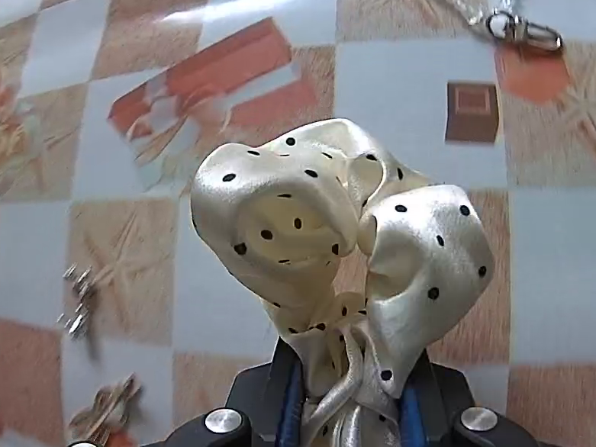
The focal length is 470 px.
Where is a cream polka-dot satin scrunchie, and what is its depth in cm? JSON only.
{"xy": [281, 211], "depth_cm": 8.8}
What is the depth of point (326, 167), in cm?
9.5
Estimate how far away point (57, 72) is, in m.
0.221
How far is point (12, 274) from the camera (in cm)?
20.5
